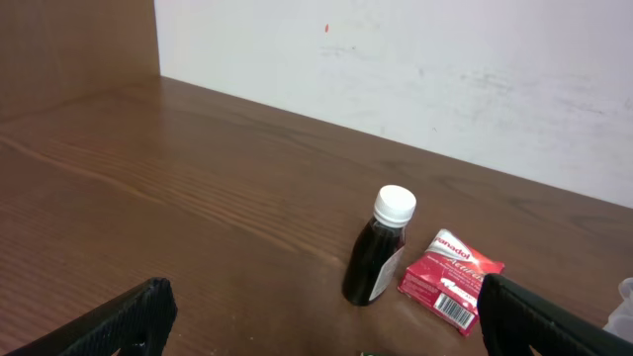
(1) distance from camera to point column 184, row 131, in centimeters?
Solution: It's roughly 51.1 cm from the lens.
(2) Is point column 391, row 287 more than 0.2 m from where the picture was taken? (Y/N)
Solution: Y
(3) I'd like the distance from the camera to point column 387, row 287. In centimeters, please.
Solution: Close to 31.6 cm.
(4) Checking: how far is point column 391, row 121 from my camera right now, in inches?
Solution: Close to 23.3 in.
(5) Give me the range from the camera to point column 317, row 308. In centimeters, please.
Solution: About 28.3 cm.
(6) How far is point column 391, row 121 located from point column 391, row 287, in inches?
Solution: I'd say 13.9 in.
